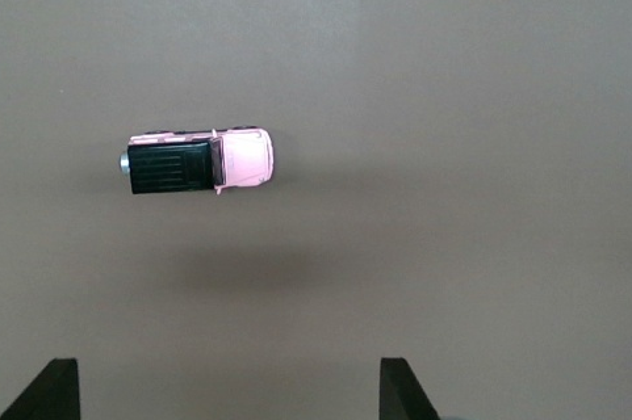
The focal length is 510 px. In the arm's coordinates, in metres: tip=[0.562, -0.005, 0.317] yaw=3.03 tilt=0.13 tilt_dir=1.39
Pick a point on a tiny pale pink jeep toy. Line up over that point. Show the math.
Tiny pale pink jeep toy: at (230, 158)
Where the gripper would land: (254, 172)
Error right in the image ≈ -0.020 m
Error up in the image ≈ 0.014 m
Image right, in the arm's axes = (cos(yaw), sin(yaw)) = (cos(3.03), sin(3.03)) = (-0.994, 0.111)
Image up, in the arm's axes = (-sin(yaw), cos(yaw)) = (-0.111, -0.994)
Move = error right × image right + error up × image up = -0.020 × (-0.994, 0.111) + 0.014 × (-0.111, -0.994) = (0.018, -0.016) m
New position = tip + move = (0.562, -0.005) + (0.018, -0.016) = (0.580, -0.021) m
Length of the move = √(0.018² + (-0.016)²) = 0.024 m
Lined up before the move (within 0.02 m)? 0.024 ≥ 0.02, so no
